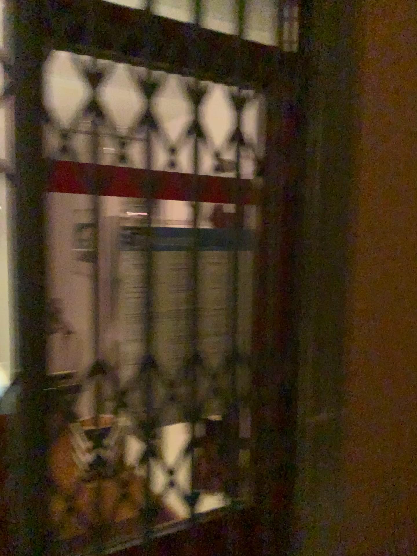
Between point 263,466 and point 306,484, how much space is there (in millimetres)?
173

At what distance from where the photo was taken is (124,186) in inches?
46.0

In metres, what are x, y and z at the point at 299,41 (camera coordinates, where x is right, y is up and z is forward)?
(0.28, 0.71, 1.42)

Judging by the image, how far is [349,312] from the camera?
1.44 m

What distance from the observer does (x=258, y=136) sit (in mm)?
1357

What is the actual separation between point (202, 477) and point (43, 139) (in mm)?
978

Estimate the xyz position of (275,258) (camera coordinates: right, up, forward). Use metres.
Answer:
(0.21, 0.04, 1.46)

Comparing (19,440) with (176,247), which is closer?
(19,440)

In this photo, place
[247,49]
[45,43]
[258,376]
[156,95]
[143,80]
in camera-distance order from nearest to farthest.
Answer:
[45,43] → [247,49] → [258,376] → [143,80] → [156,95]

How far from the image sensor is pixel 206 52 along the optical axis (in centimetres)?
125

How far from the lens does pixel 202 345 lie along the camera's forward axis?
1.42m

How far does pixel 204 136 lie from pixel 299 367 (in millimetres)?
1118

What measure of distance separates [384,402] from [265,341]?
499mm

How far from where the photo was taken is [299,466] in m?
1.49

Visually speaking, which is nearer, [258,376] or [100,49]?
[100,49]

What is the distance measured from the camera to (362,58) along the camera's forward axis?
1385 millimetres

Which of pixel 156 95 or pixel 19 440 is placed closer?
pixel 19 440

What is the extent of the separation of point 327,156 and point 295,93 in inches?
8.5

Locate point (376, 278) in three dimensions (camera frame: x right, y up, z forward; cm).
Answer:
(55, -2, 152)

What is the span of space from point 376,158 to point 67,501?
51.1 inches

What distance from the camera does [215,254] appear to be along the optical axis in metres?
1.42

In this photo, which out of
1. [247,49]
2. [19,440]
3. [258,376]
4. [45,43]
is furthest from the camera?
[258,376]

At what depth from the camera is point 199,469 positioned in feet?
4.25
